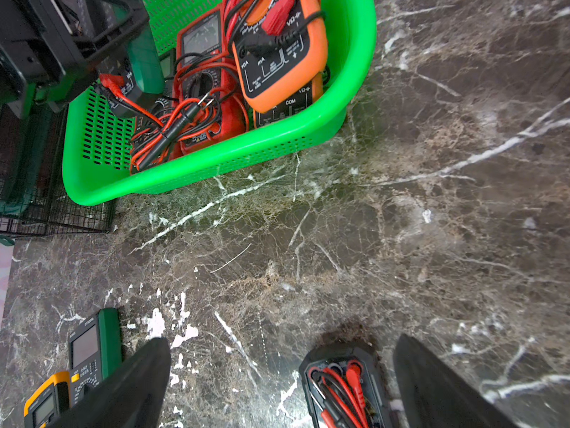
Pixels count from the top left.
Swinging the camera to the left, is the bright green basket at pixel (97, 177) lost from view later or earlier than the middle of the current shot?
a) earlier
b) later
b)
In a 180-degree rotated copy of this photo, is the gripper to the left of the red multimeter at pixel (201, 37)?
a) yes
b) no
a)
